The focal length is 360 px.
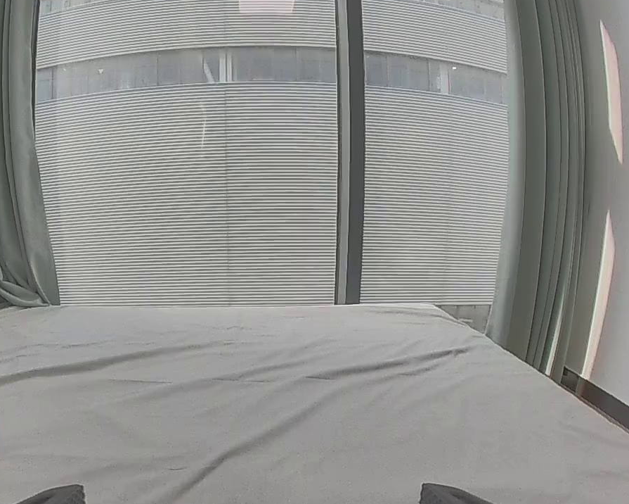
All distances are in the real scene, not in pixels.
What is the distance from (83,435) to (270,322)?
2.583 ft

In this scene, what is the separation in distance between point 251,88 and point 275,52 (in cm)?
19.8

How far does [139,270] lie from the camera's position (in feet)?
4.877

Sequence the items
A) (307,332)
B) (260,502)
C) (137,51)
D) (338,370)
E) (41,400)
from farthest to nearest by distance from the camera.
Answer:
(137,51) > (307,332) > (338,370) > (41,400) > (260,502)

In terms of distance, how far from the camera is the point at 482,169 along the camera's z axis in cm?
159.3

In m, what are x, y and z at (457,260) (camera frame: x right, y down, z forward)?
(0.643, 0.025, 1.616)

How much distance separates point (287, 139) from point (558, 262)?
1325 mm

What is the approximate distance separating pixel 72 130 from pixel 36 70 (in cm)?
37.3

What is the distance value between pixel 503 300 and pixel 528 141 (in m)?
0.696

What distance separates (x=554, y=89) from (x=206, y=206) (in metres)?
1.641

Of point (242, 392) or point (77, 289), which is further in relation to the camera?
point (77, 289)

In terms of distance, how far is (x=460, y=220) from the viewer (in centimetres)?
160.0

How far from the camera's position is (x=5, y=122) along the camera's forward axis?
1.136m

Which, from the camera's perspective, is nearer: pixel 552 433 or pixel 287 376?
pixel 552 433

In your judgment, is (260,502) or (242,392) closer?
(260,502)

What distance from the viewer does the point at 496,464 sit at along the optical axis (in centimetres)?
50.8

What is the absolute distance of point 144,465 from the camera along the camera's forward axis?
45.8 cm

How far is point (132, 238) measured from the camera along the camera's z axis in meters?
1.472

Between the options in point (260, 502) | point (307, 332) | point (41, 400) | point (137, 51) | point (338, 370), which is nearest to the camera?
point (260, 502)

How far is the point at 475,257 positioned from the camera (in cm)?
162.7

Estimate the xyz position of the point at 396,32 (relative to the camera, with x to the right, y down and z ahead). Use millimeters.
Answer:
(375, -953, 1501)

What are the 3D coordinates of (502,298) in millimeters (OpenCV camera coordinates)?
(851, 185, 1575)

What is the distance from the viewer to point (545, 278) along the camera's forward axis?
154.1 centimetres
